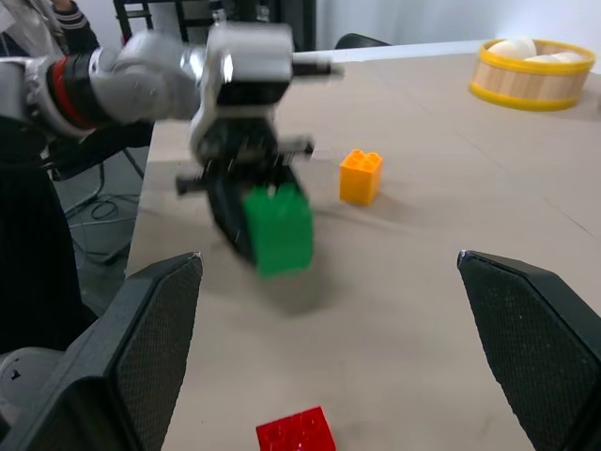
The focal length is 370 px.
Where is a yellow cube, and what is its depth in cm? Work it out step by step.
Position in the image: (360, 168)
Endpoints: (356, 203), (362, 152)
Size in the image = √((362 - 356)² + (203 - 152)²) = 51 px
Real size ≈ 4.7 cm
Distance from the camera = focal length · real size / size in the image = 370 · 4.7 / 51 = 34.1 cm
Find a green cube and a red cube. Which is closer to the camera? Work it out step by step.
Green cube: pixel (280, 218), depth ≈ 20.9 cm
Red cube: pixel (303, 431), depth ≈ 15.4 cm
Compare the depths: 15.4 < 20.9
Closer: red cube
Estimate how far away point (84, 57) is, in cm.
28.8
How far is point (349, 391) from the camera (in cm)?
20.3
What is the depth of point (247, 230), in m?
0.222
